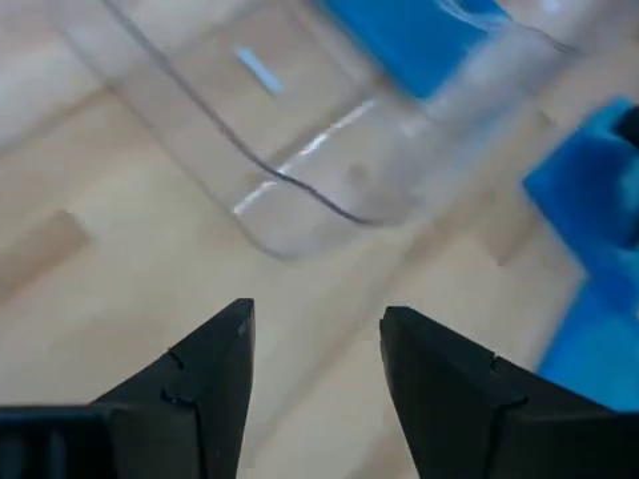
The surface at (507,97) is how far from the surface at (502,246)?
0.150 m.
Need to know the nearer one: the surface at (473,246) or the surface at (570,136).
The surface at (473,246).
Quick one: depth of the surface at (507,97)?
0.415 m.
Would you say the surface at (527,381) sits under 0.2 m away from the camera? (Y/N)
Y.
